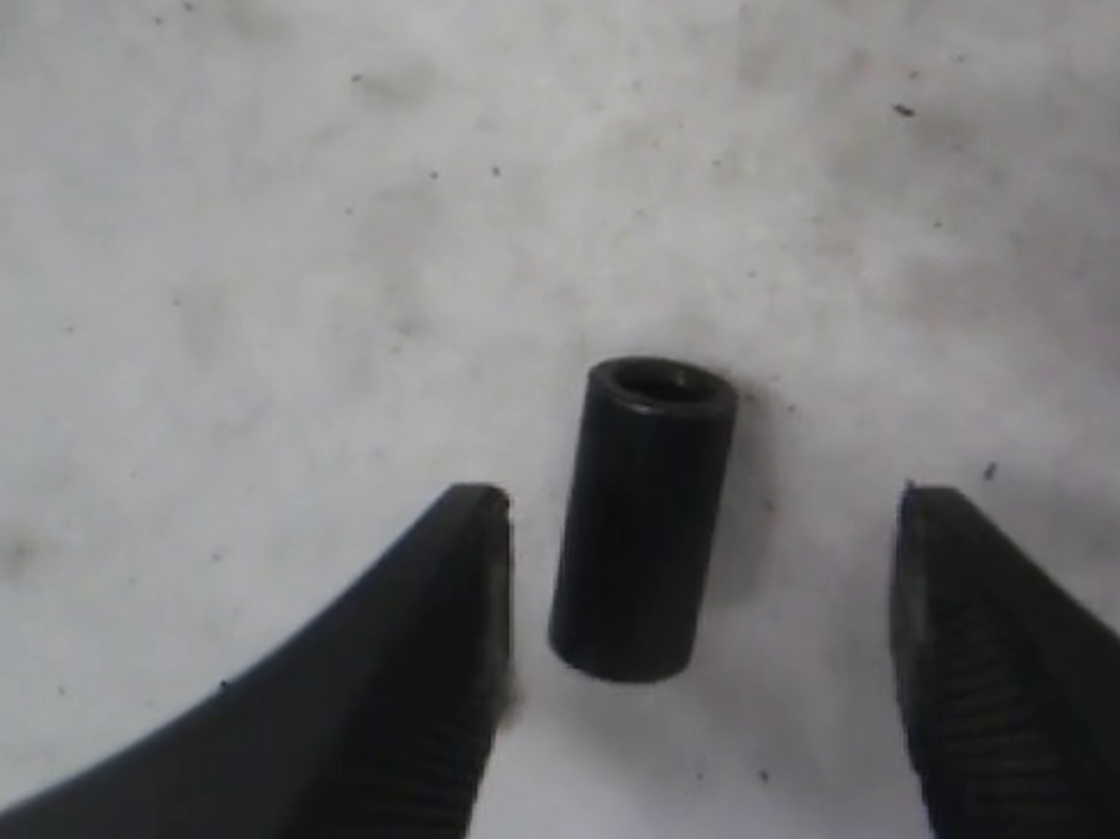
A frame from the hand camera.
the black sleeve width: 18 mm
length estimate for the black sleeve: 38 mm
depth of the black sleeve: 129 mm
